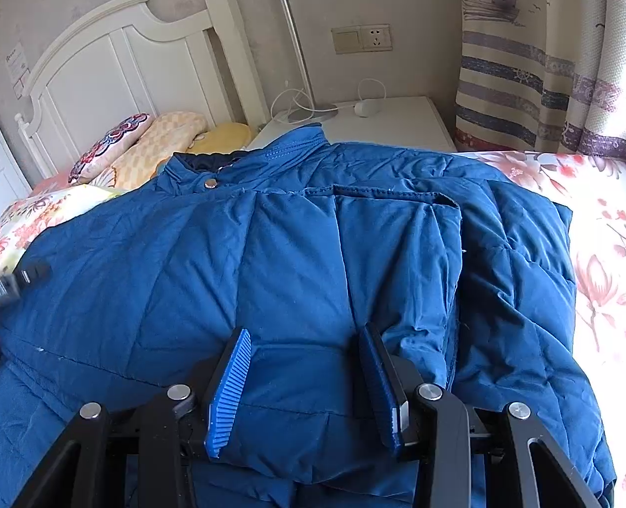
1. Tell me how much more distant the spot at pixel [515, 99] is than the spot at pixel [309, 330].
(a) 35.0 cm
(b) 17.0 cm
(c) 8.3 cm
(a) 35.0 cm
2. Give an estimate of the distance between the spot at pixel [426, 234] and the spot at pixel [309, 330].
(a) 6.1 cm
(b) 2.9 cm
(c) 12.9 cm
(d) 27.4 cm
(a) 6.1 cm
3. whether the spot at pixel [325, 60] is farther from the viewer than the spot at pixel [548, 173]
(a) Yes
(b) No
(a) Yes
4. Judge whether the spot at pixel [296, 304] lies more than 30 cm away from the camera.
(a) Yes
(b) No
(b) No
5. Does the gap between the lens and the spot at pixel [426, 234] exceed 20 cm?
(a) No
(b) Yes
(a) No
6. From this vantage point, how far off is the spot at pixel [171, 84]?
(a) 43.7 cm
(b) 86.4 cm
(b) 86.4 cm
